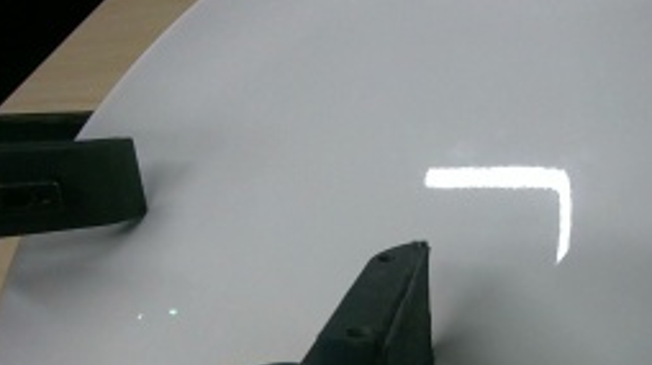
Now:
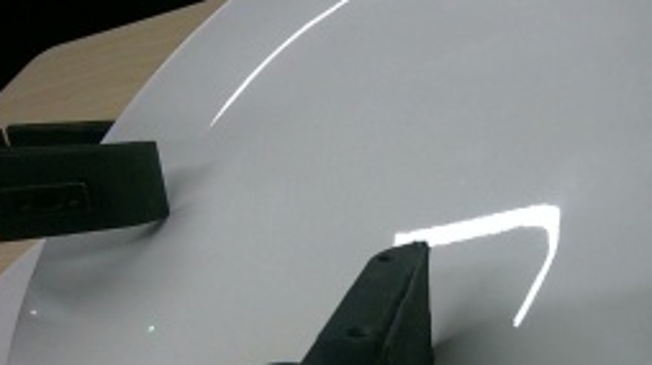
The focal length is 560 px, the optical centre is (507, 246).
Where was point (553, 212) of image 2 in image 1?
moved
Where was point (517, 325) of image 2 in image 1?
moved
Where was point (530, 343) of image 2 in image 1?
moved
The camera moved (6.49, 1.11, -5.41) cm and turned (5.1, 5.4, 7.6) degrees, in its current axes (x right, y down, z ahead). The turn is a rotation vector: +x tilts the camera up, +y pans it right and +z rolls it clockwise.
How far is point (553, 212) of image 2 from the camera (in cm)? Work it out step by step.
Match in image 1: it moved, so can't triangulate
Estimated depth ~ 9.6 cm
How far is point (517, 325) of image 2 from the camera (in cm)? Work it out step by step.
Match in image 1: it moved, so can't triangulate
Estimated depth ~ 8.9 cm
